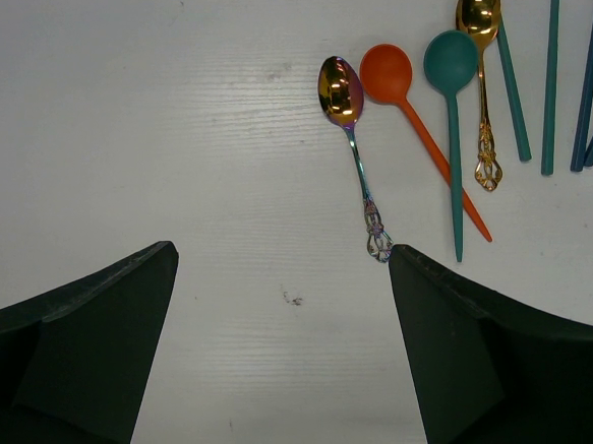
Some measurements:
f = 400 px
Question: Which side should the gripper move toward to increase its distance from the orange spoon seen at (386,67)?
Answer: left

Question: Right or left — which way should the gripper go to line up with the teal spoon seen at (451,53)?
Answer: right

Question: As the camera sees it, how much left or right, up or down, and forward or back does the gold spoon seen at (478,16) need to travel to get to the teal spoon seen at (451,53)?
Answer: left 1.9 cm, down 2.6 cm and forward 0.5 cm

Question: Imagine someone sliding the gold spoon seen at (478,16) over to the iridescent spoon seen at (338,87). Right or left, in the image?
Answer: left

Question: Which way in the image, up or down, should the robot move the iridescent spoon seen at (338,87) to put it at the gold spoon seen at (478,16)?
Answer: up

